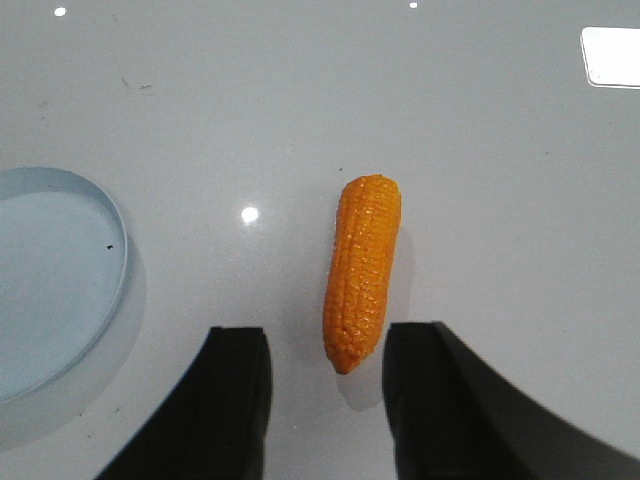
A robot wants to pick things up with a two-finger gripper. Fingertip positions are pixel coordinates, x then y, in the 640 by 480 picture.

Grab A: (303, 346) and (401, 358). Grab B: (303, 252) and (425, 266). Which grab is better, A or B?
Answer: B

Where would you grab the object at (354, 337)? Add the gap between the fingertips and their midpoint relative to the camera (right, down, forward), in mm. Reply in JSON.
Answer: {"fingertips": [[315, 270], [407, 281]], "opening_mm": 63, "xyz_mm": [30, 32, 336]}

